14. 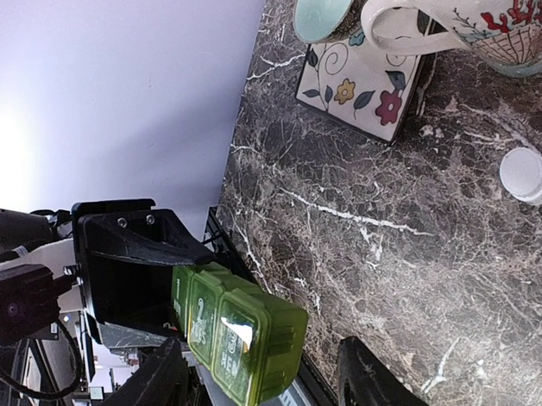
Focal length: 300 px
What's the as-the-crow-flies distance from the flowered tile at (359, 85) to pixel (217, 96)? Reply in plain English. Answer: Close to 443 millimeters.
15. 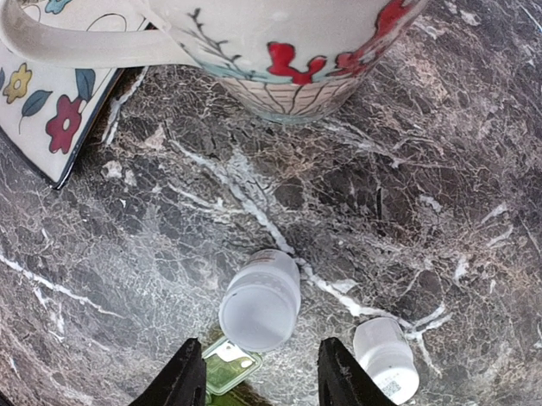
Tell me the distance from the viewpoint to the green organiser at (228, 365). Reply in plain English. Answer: The green organiser at (228, 365) sits about 148 millimeters away.
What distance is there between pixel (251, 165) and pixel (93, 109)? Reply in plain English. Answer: 101 millimeters or so.
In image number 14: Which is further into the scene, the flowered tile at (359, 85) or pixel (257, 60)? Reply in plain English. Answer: Pixel (257, 60) is deeper.
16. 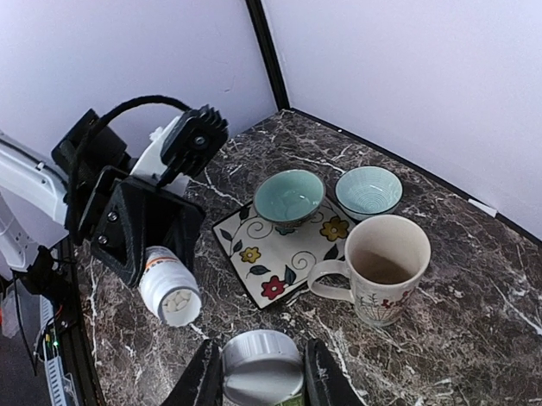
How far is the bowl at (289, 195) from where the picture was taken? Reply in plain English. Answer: The camera is 518 millimeters from the bowl at (289, 195).
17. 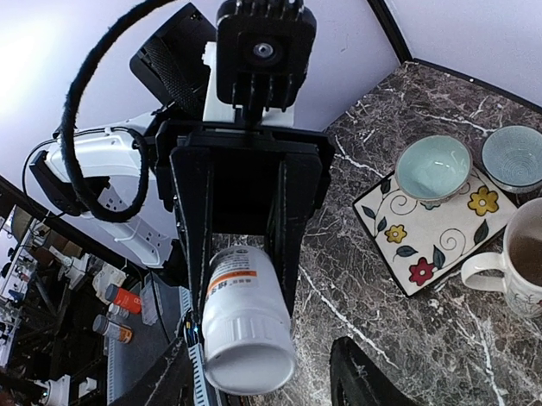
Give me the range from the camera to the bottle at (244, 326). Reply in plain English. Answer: Roughly 83 millimeters from the viewpoint.
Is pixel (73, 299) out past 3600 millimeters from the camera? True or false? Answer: False.
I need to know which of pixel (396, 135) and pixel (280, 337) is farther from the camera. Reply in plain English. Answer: The more distant is pixel (396, 135).
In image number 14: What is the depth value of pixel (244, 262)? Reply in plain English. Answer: It's 587 millimeters away.
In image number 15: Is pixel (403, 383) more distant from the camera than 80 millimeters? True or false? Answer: True.
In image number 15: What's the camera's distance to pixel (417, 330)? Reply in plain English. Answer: Estimated at 156 millimeters.
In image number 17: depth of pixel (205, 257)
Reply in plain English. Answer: The camera is 119 millimeters from pixel (205, 257).
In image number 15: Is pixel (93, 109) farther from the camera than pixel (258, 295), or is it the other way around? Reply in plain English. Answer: Looks like pixel (93, 109).
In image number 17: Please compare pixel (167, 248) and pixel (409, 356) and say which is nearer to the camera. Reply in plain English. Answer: Pixel (409, 356), by the look of it.
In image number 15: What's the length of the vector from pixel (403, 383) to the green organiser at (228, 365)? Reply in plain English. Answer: 94 millimeters
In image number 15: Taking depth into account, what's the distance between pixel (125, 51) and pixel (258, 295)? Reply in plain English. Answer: Approximately 107 millimeters.
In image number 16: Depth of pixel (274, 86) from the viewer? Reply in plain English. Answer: Estimated at 832 millimeters.
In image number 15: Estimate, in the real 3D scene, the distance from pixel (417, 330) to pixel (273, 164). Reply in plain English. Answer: Just about 134 millimeters.
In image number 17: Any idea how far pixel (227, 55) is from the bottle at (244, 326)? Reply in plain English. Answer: Around 95 millimeters, point to point.
